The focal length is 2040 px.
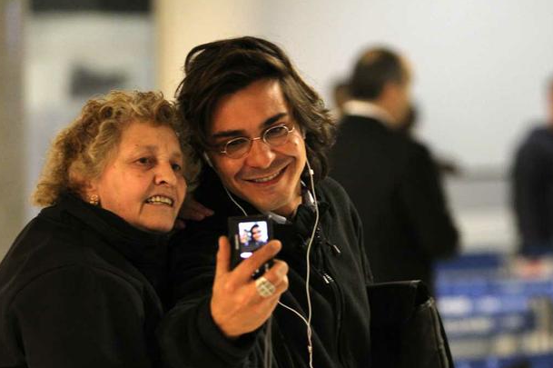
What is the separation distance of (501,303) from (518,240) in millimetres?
4304

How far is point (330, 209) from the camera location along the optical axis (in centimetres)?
409

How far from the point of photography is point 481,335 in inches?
425

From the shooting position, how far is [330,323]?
378 centimetres

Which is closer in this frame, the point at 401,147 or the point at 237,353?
the point at 237,353

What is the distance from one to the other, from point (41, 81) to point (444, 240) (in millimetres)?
9199

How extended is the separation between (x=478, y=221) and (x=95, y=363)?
17011mm

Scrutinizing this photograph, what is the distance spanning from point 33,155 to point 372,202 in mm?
7854

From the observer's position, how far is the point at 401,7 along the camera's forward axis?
19.5 m

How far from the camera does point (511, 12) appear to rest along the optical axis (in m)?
20.4

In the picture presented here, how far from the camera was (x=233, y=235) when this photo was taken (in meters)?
3.24

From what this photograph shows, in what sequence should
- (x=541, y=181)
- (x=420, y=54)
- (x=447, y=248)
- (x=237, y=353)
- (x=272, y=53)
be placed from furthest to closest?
(x=420, y=54) → (x=541, y=181) → (x=447, y=248) → (x=272, y=53) → (x=237, y=353)

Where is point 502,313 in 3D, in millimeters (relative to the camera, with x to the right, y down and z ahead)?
(1249, 712, 11244)

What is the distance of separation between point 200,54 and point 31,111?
1217 centimetres

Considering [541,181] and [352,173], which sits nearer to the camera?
[352,173]

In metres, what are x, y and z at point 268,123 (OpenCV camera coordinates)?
(-0.02, -0.11, 3.74)

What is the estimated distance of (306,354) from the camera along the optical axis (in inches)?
144

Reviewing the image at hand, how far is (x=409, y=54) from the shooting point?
19547mm

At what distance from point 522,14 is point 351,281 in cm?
1677

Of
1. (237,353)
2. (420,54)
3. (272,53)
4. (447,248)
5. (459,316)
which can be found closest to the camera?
(237,353)

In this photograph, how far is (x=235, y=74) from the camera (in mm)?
3697

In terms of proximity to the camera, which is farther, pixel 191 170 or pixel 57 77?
pixel 57 77

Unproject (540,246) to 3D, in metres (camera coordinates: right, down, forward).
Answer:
(1.87, 0.44, 14.42)
